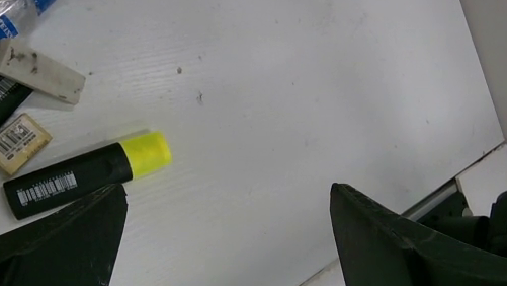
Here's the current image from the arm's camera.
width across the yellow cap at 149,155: 1.1 inches
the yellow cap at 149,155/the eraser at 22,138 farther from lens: The yellow cap
